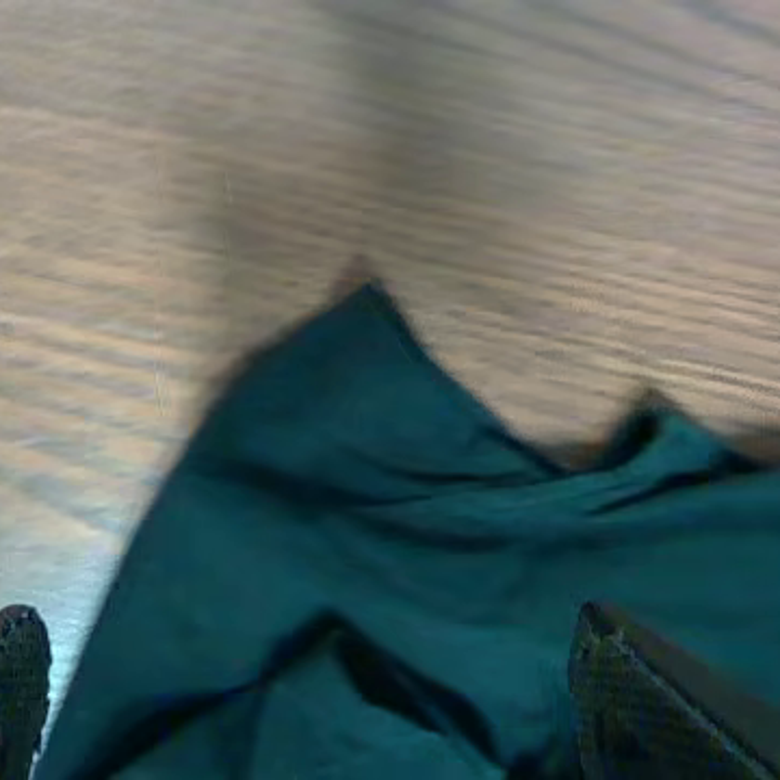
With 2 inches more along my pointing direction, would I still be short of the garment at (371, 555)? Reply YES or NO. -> YES
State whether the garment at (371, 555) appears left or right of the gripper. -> right
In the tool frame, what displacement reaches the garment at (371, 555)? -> 1.0 inches right / 3.0 inches down / 4.4 inches forward
